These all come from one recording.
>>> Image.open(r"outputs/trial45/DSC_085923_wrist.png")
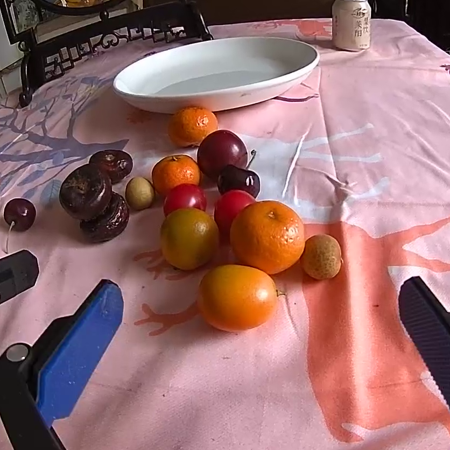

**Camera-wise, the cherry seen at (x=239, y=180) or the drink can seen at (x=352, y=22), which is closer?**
The cherry.

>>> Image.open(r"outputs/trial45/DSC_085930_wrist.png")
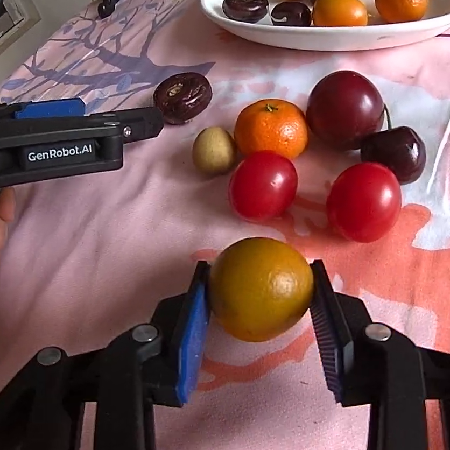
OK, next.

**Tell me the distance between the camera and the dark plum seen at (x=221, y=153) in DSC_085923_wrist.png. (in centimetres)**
Approximately 24.7 centimetres.

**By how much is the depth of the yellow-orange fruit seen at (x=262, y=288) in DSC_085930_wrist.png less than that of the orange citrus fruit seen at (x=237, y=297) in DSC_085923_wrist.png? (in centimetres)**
5.3 centimetres.

